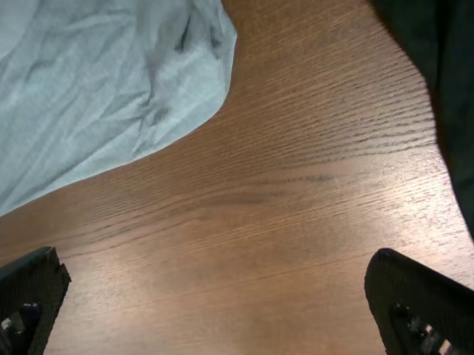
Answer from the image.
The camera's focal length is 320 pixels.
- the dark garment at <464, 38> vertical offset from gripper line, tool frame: 6.8 cm up
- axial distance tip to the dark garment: 11.3 cm
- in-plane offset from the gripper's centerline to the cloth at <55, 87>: 10.9 cm to the left, then 3.6 cm up
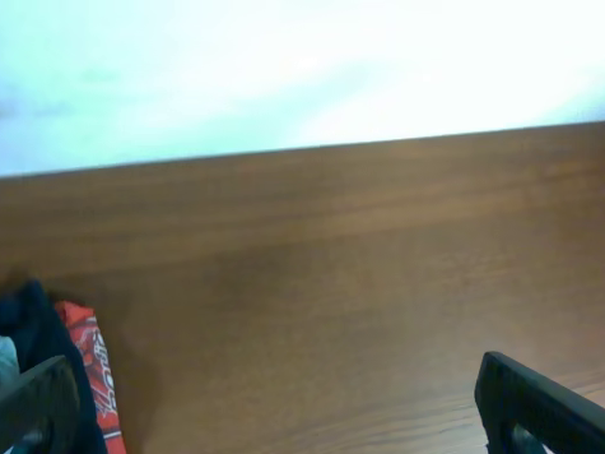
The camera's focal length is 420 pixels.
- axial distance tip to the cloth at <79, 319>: 29.3 cm
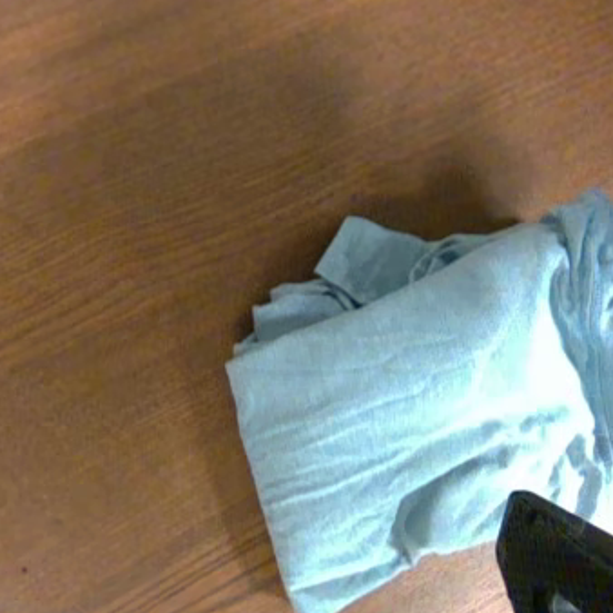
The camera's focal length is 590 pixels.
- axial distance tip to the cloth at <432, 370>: 16.7 cm
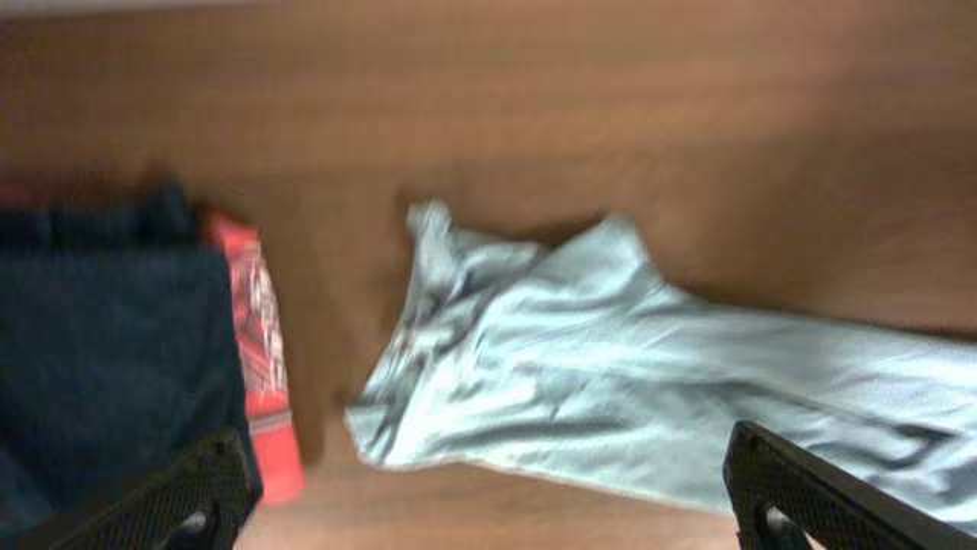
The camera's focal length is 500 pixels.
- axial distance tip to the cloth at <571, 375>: 22.2 cm
